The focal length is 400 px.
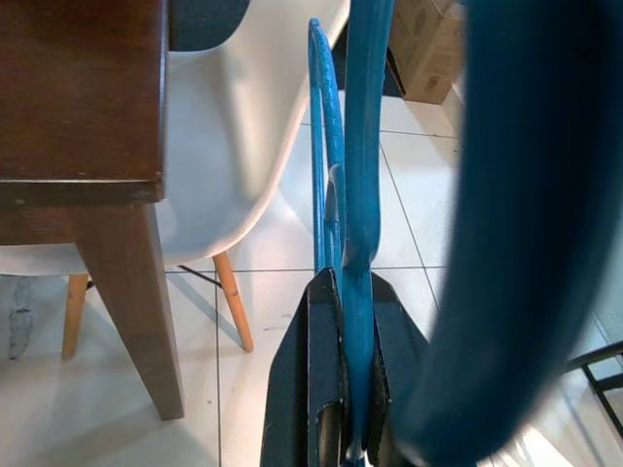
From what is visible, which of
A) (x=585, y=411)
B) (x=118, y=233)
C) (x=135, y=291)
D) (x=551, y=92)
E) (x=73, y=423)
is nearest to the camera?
(x=551, y=92)

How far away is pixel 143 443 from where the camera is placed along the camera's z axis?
2.501 feet

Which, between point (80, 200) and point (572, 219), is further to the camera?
point (80, 200)

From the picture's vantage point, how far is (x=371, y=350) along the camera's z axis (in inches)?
2.84

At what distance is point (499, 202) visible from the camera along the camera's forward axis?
0.05m

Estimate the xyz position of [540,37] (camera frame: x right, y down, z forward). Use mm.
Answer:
(25, -21, 44)

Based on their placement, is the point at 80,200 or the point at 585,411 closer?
the point at 80,200

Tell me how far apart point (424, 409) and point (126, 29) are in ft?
0.98

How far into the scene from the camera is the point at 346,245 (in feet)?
0.24

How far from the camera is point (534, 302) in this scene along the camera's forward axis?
0.05m

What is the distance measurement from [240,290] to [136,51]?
769mm

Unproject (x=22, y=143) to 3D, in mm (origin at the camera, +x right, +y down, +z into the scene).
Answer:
(-145, -43, 196)

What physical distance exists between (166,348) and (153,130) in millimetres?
288

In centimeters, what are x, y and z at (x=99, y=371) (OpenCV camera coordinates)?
(-43.9, 29.0, 80.8)

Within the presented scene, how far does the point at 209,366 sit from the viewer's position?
857 mm

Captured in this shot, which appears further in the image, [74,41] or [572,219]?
[74,41]

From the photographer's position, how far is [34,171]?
7.40 inches

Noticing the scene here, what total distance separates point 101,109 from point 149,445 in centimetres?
75.3

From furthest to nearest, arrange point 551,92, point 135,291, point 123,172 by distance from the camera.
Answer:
point 135,291
point 123,172
point 551,92

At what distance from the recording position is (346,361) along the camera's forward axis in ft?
0.23

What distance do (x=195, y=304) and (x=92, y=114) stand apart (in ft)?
2.51

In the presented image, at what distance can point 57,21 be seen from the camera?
0.832 feet

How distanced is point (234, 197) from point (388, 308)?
49.2 cm
